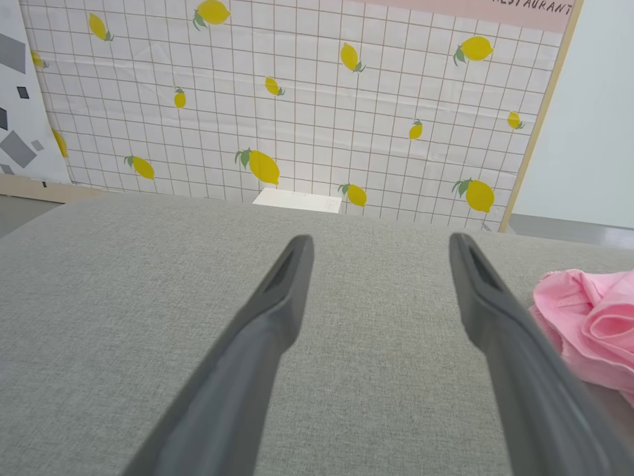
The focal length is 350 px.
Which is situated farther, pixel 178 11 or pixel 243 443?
pixel 178 11

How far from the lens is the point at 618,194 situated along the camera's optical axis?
92.5cm

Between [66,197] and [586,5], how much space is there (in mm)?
1531

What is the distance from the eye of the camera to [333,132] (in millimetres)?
852

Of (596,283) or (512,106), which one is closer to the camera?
(596,283)

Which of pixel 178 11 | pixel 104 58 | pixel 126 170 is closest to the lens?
pixel 178 11

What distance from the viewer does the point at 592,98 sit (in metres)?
0.800

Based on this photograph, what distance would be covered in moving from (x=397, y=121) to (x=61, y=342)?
75.3cm

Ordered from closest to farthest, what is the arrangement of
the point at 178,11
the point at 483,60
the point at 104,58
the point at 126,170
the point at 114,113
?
the point at 483,60 → the point at 178,11 → the point at 104,58 → the point at 114,113 → the point at 126,170

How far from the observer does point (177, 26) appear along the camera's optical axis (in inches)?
30.91

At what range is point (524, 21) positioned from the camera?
642 millimetres

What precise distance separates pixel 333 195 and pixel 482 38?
1.720ft

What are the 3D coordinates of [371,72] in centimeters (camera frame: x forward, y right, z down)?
(75.9, 12.5, -38.4)

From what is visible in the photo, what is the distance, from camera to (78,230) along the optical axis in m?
0.388

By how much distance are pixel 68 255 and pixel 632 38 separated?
120.4 centimetres

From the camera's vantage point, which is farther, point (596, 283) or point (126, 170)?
point (126, 170)

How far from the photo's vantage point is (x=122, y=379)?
0.759ft

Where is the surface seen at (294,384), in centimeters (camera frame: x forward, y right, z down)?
(22.5, -1.4, 9.3)

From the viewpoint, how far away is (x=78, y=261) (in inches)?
13.25

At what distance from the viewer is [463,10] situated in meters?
0.657

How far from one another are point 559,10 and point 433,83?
29.8cm

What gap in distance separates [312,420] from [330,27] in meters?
0.774

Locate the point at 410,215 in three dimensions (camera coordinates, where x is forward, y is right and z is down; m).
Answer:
(0.925, 0.260, -0.065)
